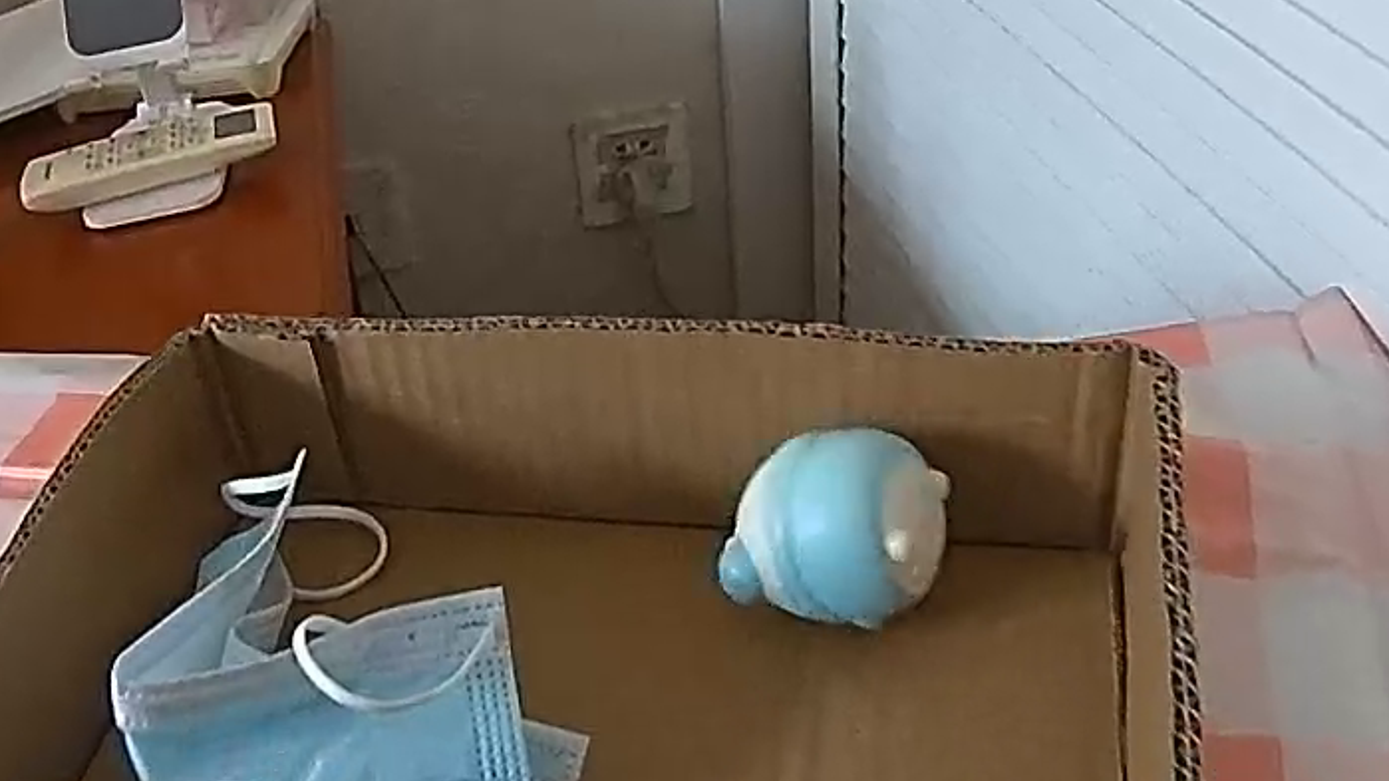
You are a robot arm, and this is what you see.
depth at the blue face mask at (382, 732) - 29.5 centimetres
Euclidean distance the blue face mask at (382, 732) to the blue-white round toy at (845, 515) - 11.4 centimetres
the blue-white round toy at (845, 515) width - 4.9 centimetres
